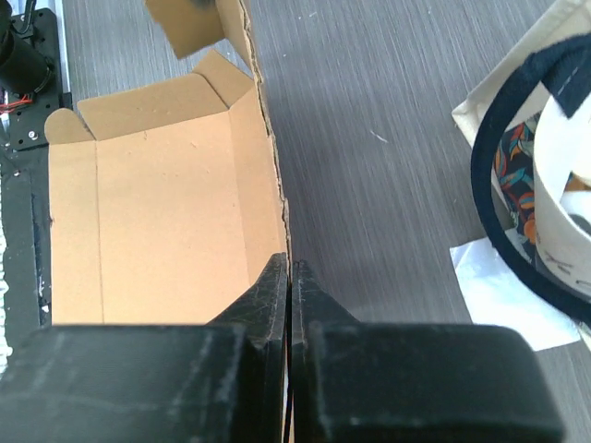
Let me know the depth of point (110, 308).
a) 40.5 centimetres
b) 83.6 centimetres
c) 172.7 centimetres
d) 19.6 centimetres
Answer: a) 40.5 centimetres
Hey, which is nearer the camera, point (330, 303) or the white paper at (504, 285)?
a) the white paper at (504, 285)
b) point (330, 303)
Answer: b) point (330, 303)
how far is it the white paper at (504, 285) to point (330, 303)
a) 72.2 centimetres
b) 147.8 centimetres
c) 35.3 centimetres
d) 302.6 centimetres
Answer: c) 35.3 centimetres
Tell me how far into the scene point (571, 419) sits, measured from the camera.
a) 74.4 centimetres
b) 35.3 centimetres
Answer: b) 35.3 centimetres
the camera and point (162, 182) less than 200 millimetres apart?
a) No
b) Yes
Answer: a) No
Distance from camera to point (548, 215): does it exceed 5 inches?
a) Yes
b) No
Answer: a) Yes
